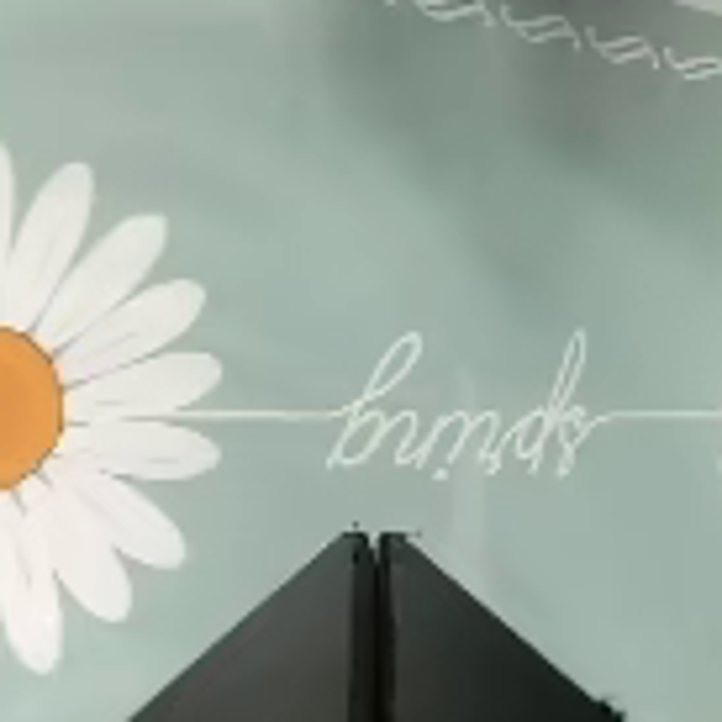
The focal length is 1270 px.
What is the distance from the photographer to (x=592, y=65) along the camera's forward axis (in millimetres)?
386

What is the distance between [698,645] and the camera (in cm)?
42.8

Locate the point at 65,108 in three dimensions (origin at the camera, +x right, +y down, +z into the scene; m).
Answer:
(-0.068, -0.058, 0.293)

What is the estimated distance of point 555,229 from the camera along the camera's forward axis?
0.381 m

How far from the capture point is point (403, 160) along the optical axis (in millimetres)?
348

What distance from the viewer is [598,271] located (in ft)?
1.288

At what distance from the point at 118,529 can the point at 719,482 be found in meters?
0.220

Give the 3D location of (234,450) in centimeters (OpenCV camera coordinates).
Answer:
(-3.2, 2.3, 32.3)

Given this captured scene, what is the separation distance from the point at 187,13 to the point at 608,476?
193 mm

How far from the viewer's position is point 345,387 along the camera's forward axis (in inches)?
13.43

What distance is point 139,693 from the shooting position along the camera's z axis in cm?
31.1

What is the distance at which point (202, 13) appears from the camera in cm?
31.2

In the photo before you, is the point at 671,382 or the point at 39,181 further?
the point at 671,382

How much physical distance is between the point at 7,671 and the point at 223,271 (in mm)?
108

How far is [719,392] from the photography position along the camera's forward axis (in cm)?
42.8

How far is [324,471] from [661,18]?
0.186 meters

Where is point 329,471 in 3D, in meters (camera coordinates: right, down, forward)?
(-0.008, 0.030, 0.340)

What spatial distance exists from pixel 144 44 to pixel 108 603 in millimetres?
134

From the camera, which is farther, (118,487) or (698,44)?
(698,44)

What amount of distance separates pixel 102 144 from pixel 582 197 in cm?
15.5

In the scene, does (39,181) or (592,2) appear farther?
(592,2)
